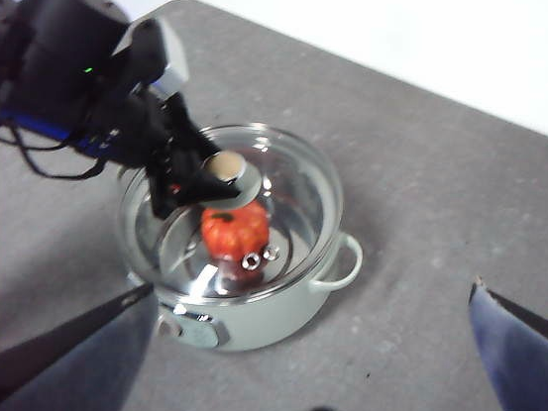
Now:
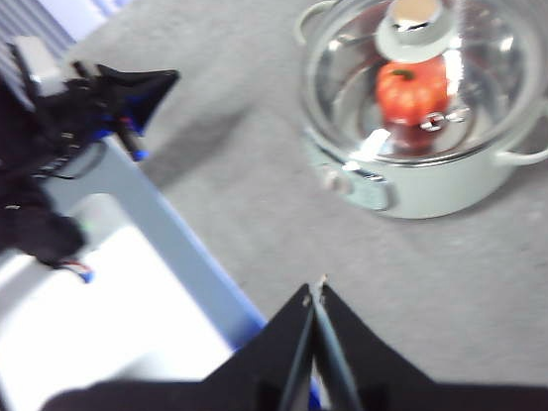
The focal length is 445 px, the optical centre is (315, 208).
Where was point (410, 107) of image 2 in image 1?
[234, 244]
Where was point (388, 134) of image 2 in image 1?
[216, 270]
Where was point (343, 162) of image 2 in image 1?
[170, 306]
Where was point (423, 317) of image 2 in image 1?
out of view
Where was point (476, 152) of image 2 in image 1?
[294, 282]
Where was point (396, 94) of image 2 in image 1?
[219, 234]
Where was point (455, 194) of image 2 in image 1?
[282, 322]
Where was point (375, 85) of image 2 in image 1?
[200, 225]
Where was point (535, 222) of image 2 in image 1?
[355, 335]
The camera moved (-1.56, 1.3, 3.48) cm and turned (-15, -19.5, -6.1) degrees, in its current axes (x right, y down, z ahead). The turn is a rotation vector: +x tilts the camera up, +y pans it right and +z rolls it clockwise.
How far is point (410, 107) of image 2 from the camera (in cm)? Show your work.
In image 1: (234, 244)
Lens distortion: small
Corrected for the turn = (234, 244) rotated by (15, 19.5, 6.1) degrees = (390, 125)
Parallax in x = 390 − 410 = -20 px
Pixels from centre = 390 − 315 = 75 px
Depth = (focal length × move right − pixels from centre × move ahead) ÷ parallax = (445 × (-1.56) − 75 × 3.48) ÷ (-20) = (-694.2 − 261) ÷ (-20) = -955.2 ÷ (-20) = 47.8 cm
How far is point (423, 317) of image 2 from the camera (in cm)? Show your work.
In image 1: out of view, so can't triangulate
Depth ≈ 47.0 cm
